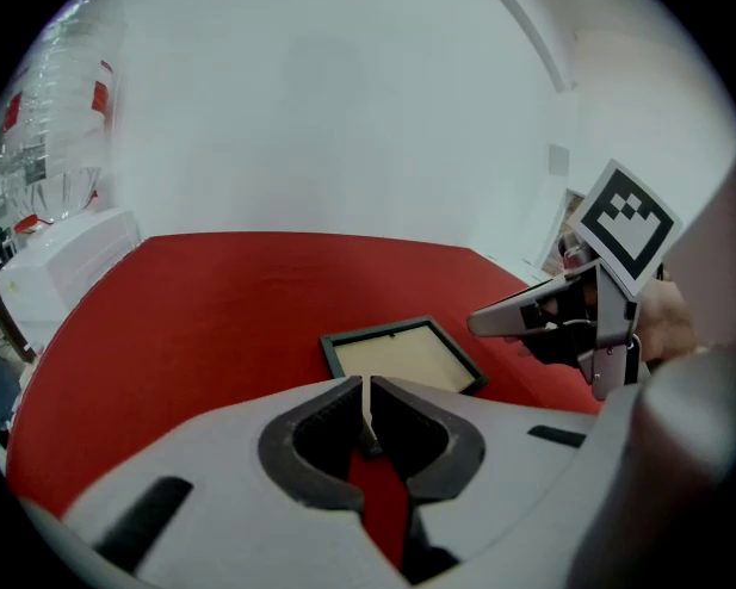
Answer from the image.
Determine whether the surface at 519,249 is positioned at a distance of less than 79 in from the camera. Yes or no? yes
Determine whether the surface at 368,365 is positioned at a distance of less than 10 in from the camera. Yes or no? yes
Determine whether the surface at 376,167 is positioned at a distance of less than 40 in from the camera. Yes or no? yes
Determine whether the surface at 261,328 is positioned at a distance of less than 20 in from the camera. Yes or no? yes
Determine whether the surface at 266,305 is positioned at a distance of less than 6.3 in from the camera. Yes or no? no
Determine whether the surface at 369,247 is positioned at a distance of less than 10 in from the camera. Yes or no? no
